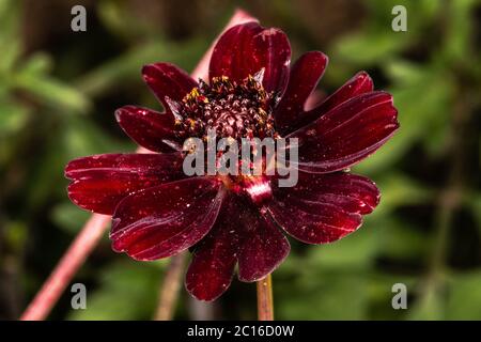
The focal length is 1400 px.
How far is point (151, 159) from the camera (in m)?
0.176
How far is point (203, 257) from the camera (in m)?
0.166
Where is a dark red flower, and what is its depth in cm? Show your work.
Position in the image: (238, 201)
Endpoints: (84, 207), (389, 102)
Size in the image = √((389 − 84)² + (207 − 102)²) = 323 px
True size ≈ 3.9 cm
Depth = focal length × true size ÷ size in the image = 1400 × 3.9 ÷ 323 = 16.9 cm
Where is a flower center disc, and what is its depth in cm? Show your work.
Position in the image: (226, 110)
Endpoints: (174, 113), (272, 106)
Size in the image = √((272 − 174)² + (113 − 106)²) = 98 px
True size ≈ 1.2 cm
Depth = focal length × true size ÷ size in the image = 1400 × 1.2 ÷ 98 = 17.1 cm
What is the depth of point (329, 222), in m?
0.163
